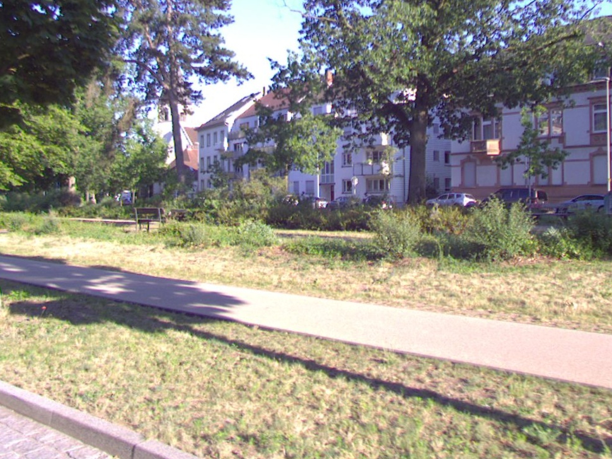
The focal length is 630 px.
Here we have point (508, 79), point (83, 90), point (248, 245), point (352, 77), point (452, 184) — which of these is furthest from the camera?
point (452, 184)

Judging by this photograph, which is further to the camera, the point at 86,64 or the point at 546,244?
the point at 546,244

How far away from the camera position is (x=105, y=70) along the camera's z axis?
25.7 ft

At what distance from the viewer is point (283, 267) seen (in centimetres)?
1234

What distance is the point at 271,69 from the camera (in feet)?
177

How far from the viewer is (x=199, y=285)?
10.9 meters

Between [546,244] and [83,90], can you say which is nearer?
[83,90]

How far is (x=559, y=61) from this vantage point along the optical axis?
32592 mm

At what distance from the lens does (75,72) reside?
7.48 m

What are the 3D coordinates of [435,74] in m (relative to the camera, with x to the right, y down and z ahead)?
(7.07, -8.20, 33.55)

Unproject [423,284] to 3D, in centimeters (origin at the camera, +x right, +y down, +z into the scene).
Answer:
(182, 82, 974)

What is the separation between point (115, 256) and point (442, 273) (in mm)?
8363

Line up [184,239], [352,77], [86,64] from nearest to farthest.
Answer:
1. [86,64]
2. [184,239]
3. [352,77]

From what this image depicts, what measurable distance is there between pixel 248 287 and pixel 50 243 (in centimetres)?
1094

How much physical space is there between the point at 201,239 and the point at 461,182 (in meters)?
42.6

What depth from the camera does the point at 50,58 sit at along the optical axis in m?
7.23

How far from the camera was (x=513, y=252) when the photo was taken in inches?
420

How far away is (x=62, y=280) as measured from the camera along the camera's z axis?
38.2ft

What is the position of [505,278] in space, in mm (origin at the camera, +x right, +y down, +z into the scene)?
(3095, 726, 9699)

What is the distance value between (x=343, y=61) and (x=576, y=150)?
25.0 metres

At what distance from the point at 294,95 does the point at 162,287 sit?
4629cm

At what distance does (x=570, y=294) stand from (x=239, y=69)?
151 ft

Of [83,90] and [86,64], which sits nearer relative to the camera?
[86,64]
